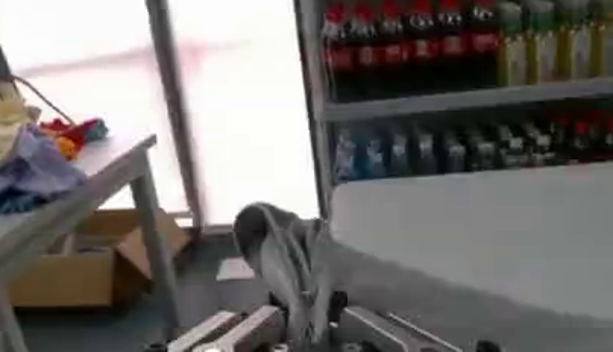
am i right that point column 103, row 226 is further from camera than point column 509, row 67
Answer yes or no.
Yes
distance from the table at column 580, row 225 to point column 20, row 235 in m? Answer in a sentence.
The distance from the table at column 580, row 225 to point column 20, row 235 is 0.64 metres.
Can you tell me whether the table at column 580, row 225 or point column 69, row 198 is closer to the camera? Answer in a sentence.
When the table at column 580, row 225 and point column 69, row 198 are compared by distance to the camera, the closer is the table at column 580, row 225.
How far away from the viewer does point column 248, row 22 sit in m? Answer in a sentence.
The estimated depth of point column 248, row 22 from the camera is 1.93 metres.
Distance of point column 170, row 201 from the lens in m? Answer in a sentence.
The z-distance from the camera to point column 170, row 201 is 2.24 metres.
